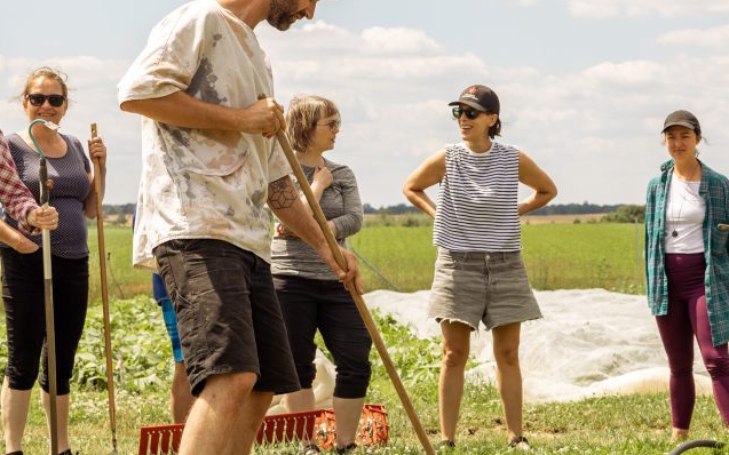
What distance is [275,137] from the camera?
458cm

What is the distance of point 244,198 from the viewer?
13.7 feet

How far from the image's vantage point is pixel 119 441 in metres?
8.53

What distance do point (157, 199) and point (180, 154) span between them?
17cm

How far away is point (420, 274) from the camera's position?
20.7 m

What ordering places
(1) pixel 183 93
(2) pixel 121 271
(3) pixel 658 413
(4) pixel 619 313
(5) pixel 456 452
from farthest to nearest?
1. (2) pixel 121 271
2. (4) pixel 619 313
3. (3) pixel 658 413
4. (5) pixel 456 452
5. (1) pixel 183 93

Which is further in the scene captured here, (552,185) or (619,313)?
(619,313)

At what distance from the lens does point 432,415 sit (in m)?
9.23

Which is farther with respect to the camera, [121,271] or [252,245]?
[121,271]

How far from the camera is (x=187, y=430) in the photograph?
404 cm

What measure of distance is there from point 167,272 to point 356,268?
0.90 meters

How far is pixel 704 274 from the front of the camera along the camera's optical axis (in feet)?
22.9

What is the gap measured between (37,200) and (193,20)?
9.89 ft

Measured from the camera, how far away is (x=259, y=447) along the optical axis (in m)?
6.46

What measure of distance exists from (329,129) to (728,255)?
96.4 inches

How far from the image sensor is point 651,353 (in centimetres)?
1089

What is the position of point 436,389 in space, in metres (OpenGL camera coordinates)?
(0.62, -1.39, -10.39)

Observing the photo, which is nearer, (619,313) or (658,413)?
(658,413)

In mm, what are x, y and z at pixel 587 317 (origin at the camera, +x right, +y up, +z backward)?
(2377, -957, -12824)

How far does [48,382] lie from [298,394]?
158cm

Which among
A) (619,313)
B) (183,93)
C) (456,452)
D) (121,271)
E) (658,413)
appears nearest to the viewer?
(183,93)

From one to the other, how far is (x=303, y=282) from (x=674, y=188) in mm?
2265

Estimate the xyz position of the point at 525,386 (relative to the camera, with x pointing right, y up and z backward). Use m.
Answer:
(1.34, -1.33, -10.03)
